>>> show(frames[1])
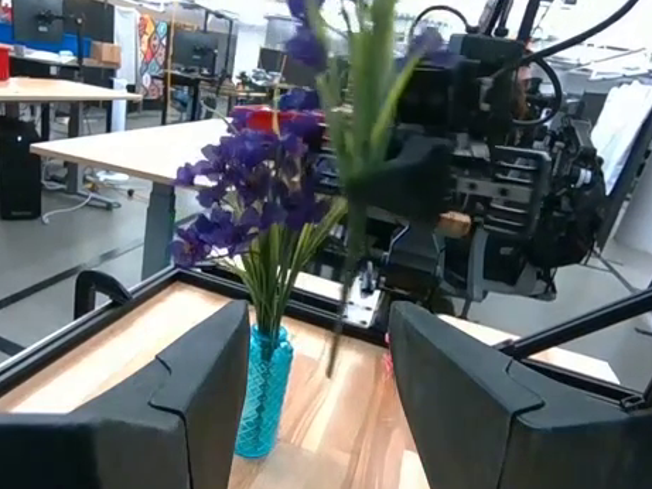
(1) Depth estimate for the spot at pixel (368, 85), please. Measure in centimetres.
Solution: 26 centimeters
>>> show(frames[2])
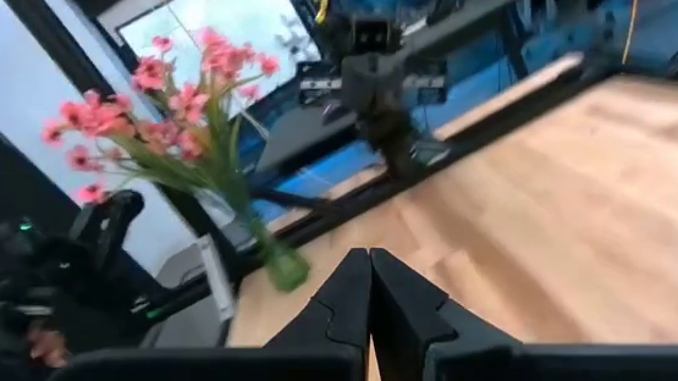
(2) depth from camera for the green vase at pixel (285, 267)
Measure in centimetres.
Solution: 60 centimeters
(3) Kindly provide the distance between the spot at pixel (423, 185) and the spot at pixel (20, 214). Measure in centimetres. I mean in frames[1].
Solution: 333 centimeters
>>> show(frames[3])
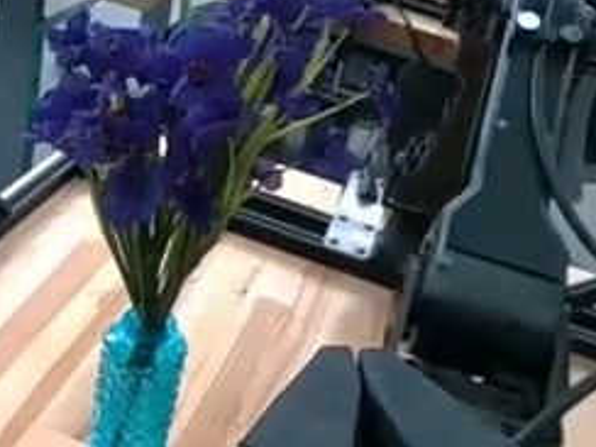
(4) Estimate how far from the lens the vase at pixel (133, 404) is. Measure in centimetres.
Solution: 51 centimeters
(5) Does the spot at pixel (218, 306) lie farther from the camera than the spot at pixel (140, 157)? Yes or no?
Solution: Yes
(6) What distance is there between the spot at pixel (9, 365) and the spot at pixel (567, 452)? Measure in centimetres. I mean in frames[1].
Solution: 57 centimeters
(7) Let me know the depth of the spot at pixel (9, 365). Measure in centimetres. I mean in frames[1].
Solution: 47 centimeters
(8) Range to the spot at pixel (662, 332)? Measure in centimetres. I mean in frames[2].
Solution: 29 centimeters
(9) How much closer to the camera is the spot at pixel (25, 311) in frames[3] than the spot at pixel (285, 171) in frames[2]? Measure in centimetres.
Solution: 42 centimeters
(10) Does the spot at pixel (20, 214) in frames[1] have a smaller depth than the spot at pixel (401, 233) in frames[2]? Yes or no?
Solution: No
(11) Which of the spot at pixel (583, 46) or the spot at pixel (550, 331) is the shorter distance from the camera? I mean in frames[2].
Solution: The spot at pixel (550, 331)
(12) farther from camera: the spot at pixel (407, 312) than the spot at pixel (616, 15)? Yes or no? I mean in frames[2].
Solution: No
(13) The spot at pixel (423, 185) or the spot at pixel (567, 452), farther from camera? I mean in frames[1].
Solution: The spot at pixel (423, 185)
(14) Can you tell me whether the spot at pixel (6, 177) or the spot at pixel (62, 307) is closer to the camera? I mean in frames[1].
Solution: The spot at pixel (62, 307)
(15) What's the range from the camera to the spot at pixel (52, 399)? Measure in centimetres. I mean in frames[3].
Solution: 60 centimeters
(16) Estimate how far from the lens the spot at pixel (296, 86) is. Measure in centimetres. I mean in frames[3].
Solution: 37 centimeters
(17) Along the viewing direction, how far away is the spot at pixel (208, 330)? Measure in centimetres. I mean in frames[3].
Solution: 71 centimeters
